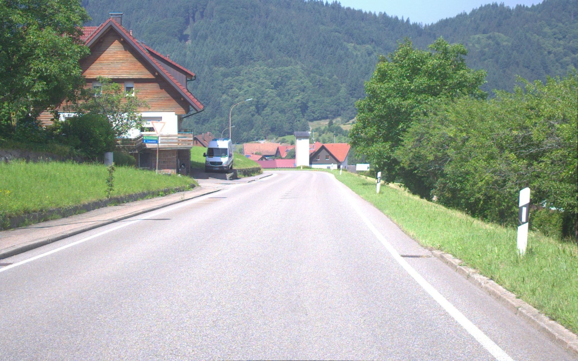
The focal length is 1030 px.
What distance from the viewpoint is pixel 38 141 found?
56.1 meters

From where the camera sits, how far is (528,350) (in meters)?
8.50

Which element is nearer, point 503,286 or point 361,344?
point 361,344

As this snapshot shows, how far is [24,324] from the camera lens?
968 cm

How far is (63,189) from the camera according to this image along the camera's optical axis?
92.2ft

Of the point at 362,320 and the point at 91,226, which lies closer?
the point at 362,320

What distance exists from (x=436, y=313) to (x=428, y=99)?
45.2m

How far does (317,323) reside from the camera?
31.9 ft

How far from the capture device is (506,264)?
1333 cm

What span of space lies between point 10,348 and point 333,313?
3.37 metres

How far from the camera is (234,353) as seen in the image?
26.9ft

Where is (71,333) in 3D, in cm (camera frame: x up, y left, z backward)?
(-139, 192, -918)

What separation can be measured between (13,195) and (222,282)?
1159 centimetres

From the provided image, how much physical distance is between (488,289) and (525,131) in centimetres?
1765

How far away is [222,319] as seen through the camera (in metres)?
10.1

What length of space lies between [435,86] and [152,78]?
2764 centimetres

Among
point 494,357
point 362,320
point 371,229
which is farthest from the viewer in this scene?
point 371,229

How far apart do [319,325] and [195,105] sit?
2687 inches

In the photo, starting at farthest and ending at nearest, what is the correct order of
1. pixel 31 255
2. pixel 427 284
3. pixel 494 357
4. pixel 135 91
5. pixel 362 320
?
pixel 135 91
pixel 31 255
pixel 427 284
pixel 362 320
pixel 494 357

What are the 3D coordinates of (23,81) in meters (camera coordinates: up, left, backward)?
(4.95, 13.75, -53.74)

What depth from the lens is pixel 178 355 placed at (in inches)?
320

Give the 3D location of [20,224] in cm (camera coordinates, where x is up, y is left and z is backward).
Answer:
(-102, 579, -2234)

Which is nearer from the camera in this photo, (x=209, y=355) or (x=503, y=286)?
(x=209, y=355)
